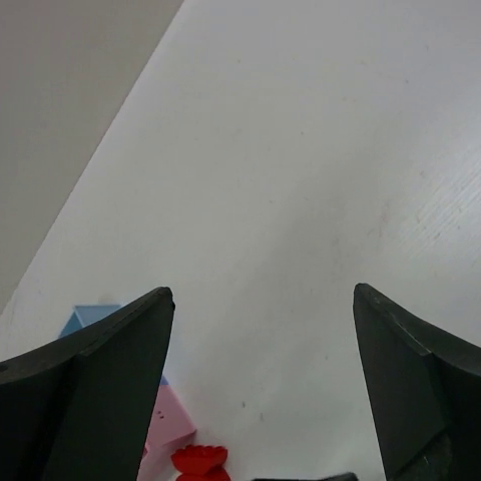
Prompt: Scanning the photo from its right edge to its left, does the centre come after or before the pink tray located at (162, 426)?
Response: before

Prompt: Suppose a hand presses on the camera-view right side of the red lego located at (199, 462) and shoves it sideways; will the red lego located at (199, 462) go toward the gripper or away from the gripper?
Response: away from the gripper

